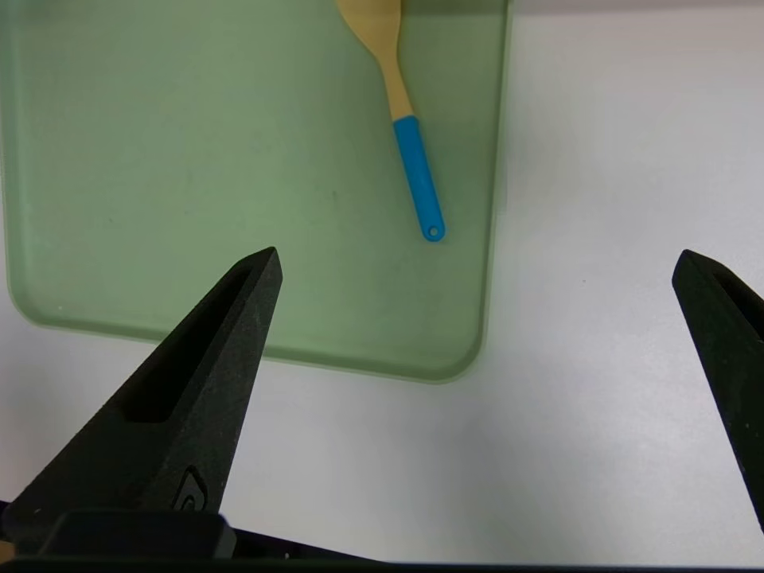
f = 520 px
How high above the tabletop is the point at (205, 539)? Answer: 28.1 centimeters
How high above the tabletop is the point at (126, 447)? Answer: 27.2 centimeters
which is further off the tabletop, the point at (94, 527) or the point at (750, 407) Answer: the point at (94, 527)
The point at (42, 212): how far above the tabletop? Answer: 0.0 centimeters
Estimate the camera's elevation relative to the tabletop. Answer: 32.5 centimeters
